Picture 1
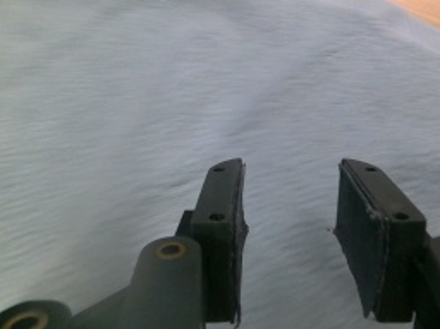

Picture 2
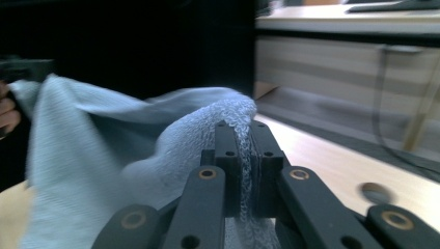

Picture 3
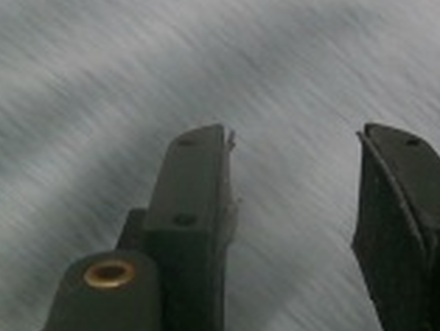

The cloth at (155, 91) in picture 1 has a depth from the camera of 18.9 cm.
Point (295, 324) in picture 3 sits 12.0 cm from the camera.
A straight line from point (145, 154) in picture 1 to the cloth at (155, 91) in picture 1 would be 3.8 cm long.
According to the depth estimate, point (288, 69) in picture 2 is 161.7 cm from the camera.
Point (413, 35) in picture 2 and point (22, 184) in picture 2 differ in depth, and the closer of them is point (22, 184) in picture 2.
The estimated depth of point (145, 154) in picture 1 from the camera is 16.8 cm.
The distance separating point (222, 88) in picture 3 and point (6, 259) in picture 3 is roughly 6.4 cm.
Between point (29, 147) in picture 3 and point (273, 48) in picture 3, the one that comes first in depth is point (29, 147) in picture 3.
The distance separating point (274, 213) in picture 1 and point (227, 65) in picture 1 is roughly 8.6 cm.
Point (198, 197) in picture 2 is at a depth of 6.1 cm.
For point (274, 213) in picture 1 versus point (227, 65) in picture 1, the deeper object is point (227, 65) in picture 1.
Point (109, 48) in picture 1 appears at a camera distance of 21.4 cm.
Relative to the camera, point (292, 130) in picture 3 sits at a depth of 14.6 cm.
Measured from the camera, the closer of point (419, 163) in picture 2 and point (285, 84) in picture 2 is point (419, 163) in picture 2.
